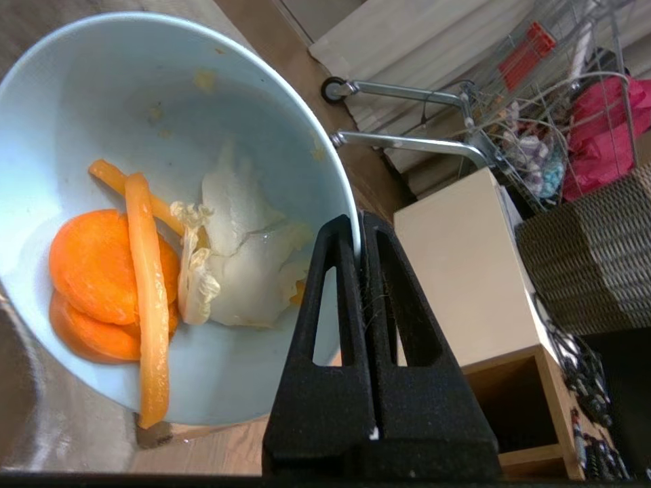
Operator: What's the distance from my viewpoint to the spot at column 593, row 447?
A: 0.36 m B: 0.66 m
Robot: B
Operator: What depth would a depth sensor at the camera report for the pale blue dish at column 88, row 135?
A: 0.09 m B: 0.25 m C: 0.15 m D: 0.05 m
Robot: C
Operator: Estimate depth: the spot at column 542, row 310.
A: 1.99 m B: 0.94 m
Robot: B
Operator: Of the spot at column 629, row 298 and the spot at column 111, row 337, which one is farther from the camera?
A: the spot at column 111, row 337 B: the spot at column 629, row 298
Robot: B
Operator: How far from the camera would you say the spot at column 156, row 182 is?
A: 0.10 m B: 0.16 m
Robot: B
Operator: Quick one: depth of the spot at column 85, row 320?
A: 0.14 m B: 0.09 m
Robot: A
